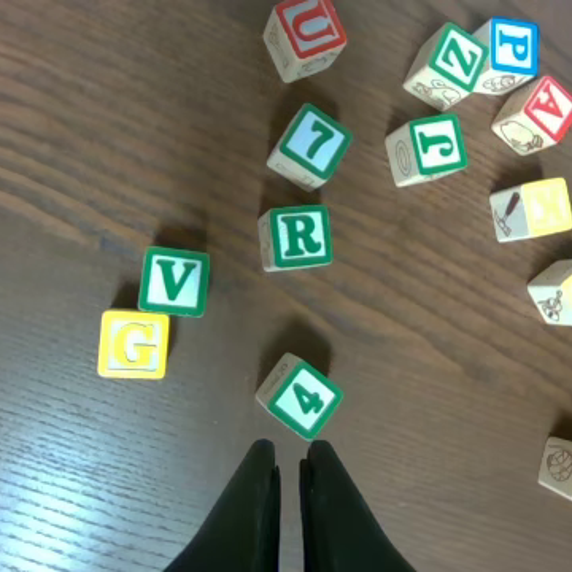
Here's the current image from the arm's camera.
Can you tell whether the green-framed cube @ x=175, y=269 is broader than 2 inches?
no
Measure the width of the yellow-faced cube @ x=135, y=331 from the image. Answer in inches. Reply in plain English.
About 1.2 inches.
